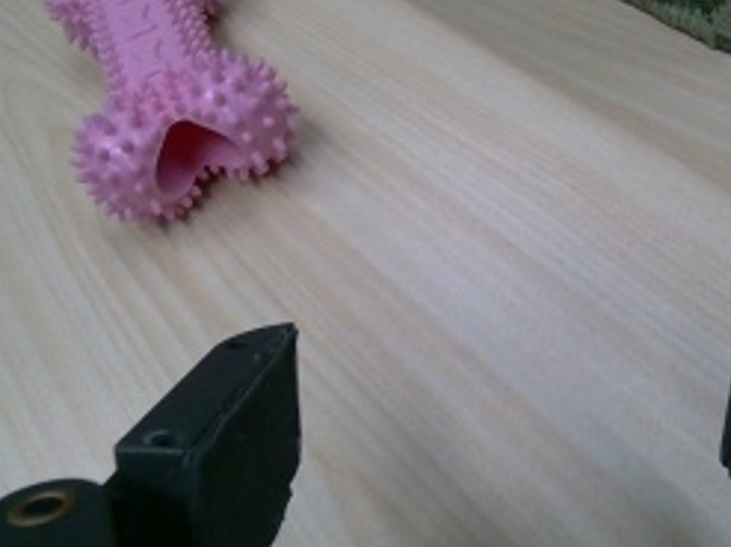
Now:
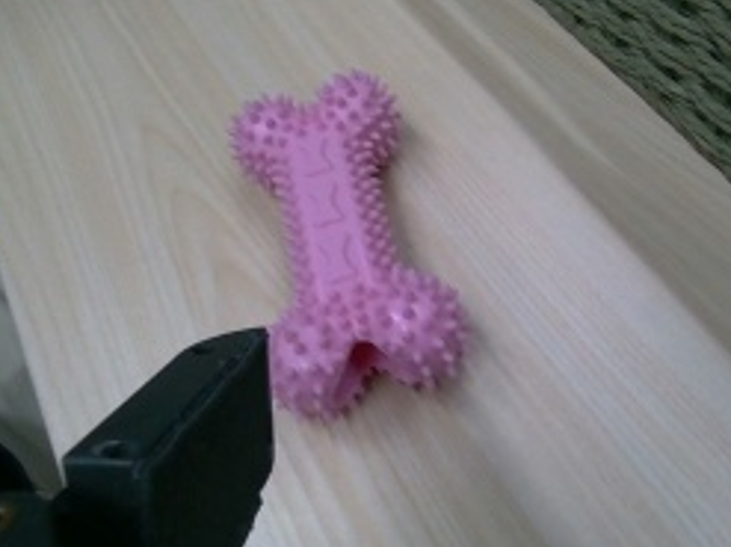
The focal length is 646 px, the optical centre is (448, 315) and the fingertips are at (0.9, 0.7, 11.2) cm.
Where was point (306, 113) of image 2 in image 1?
out of view
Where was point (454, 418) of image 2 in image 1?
[298, 203]
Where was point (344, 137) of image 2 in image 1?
out of view
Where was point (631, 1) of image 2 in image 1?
out of view
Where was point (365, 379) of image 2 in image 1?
[200, 182]
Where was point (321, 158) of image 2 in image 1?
out of view
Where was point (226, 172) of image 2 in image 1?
[59, 57]
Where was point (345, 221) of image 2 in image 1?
[157, 29]
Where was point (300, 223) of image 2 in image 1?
[112, 41]
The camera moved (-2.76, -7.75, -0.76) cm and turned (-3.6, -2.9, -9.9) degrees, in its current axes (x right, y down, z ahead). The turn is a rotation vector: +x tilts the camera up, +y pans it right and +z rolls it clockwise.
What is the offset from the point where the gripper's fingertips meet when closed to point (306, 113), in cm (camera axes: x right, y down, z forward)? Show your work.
Same point in image 1: out of view, so can't triangulate
Depth by eye ≈ 21.2 cm
Right of the camera = (x - centre x) × depth / focal length = (306 - 448) × 21.2 / 646 = -4.7 cm
Down from the camera = (y - centre y) × depth / focal length = (113 - 315) × 21.2 / 646 = -6.6 cm
Offset = (right, down, depth) - fingertips = (-4.7, -6.6, 21.2) - (0.9, 0.7, 11.2) = (-5.6, -7.3, 10.0) cm
Between the fingers? no
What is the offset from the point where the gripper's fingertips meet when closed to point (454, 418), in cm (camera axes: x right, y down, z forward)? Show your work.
Same point in image 1: (298, 203)
Lens distortion: small
With the camera's turn undone = (298, 203) rotated by (3.6, 2.9, 9.9) degrees = (355, 141)
Shift in y = 141 - 418 = -277 px
Pixels from centre = 141 - 315 = -174 px
Depth = (focal length × move down - pixels from centre × move ahead) / shift = (646 × (-7.75) - (-174) × (-0.76)) / (-277) = (-5006.5 - 132.24) / (-277) = -5138.74 / (-277) = 18.6 cm
Right of the camera = (x - centre x) × depth / focal length = (454 - 448) × 18.6 / 646 = 0.2 cm
Down from the camera = (y - centre y) × depth / focal length = (418 - 315) × 18.6 / 646 = 3.0 cm
Offset = (right, down, depth) - fingertips = (0.2, 3.0, 18.6) - (0.9, 0.7, 11.2) = (-0.7, 2.3, 7.4) cm
Between the fingers? no
